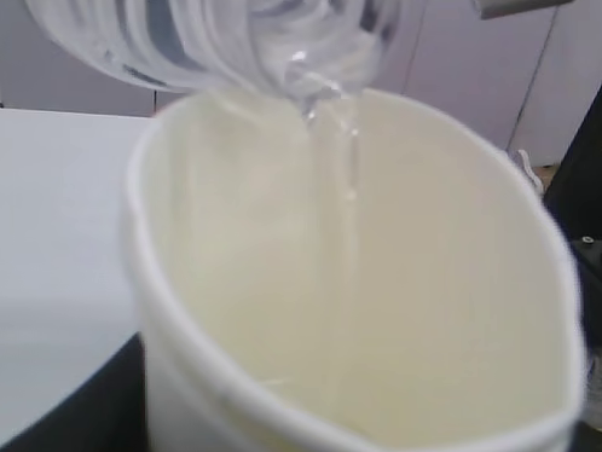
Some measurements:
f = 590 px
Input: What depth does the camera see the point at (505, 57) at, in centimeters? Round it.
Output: 179
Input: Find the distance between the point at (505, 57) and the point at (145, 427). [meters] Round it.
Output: 1.89
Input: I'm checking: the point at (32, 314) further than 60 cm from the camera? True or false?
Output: false
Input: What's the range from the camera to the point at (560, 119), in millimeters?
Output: 1987
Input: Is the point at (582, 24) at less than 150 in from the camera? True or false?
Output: true
